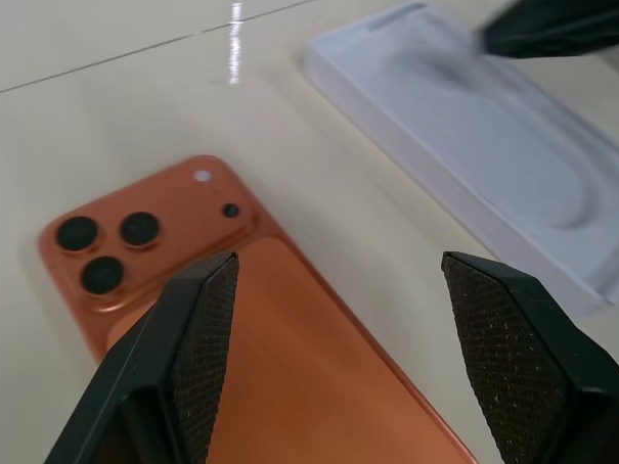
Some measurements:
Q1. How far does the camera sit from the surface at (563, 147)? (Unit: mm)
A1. The camera is 226 mm from the surface at (563, 147).

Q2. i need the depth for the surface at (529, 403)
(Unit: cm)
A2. Roughly 6.5 cm.

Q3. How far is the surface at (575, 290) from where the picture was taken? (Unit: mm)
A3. The surface at (575, 290) sits about 179 mm away.

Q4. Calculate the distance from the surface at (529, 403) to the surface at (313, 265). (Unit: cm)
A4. About 10.6 cm, straight-line.

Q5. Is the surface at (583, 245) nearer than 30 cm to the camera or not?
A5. yes

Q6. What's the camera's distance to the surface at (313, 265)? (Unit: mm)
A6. About 165 mm from the camera.

